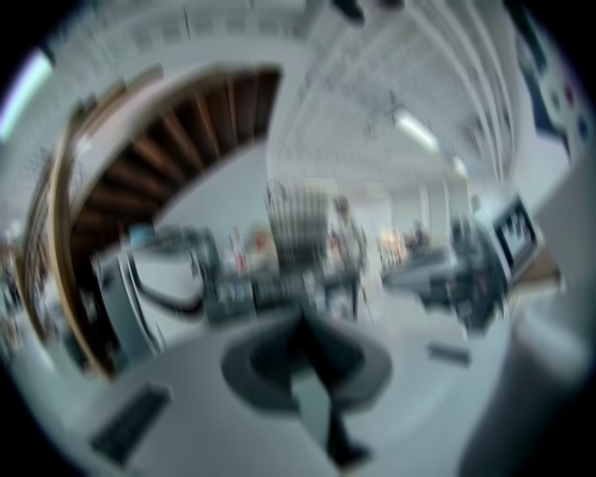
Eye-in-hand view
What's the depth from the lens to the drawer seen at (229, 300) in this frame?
48 cm
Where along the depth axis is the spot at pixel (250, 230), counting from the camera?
201 cm
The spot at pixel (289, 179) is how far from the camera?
406 cm
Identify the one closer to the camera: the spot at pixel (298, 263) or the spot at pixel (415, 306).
the spot at pixel (298, 263)
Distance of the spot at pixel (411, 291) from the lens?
13 cm
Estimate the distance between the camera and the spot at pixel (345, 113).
149 cm
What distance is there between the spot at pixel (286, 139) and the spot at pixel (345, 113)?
93 cm
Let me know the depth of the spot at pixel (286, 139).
184 cm
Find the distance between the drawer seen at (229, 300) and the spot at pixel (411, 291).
55 cm
